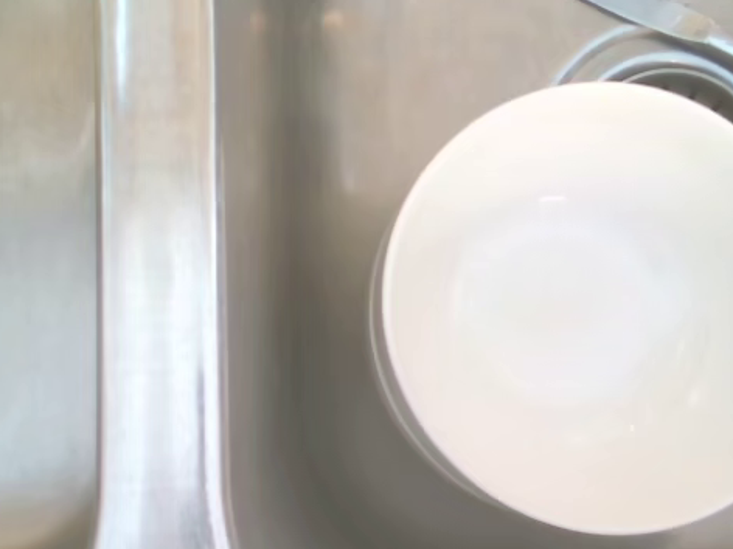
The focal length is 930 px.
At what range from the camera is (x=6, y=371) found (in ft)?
1.299

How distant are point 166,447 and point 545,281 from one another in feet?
0.566

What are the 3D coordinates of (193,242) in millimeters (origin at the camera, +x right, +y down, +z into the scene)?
(-40, -7, 214)

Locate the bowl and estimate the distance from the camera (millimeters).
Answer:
[597,307], 337 millimeters

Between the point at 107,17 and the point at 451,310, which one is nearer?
the point at 107,17

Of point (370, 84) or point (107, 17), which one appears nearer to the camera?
point (107, 17)

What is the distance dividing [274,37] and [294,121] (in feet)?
0.117

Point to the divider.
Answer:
(156, 278)

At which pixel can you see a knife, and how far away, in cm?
[666,13], 41.5 cm

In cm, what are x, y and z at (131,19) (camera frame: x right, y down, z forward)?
(-5.5, -5.9, 21.6)

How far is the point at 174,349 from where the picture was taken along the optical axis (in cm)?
21.1

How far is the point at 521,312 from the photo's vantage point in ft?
1.100

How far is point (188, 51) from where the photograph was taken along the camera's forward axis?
0.217 meters

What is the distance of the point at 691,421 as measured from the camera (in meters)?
0.322

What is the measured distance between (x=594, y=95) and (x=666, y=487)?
133 mm

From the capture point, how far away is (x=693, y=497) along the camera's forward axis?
309 millimetres

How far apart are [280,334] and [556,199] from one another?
0.117 meters

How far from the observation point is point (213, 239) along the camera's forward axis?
214mm

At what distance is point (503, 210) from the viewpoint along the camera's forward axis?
13.06 inches
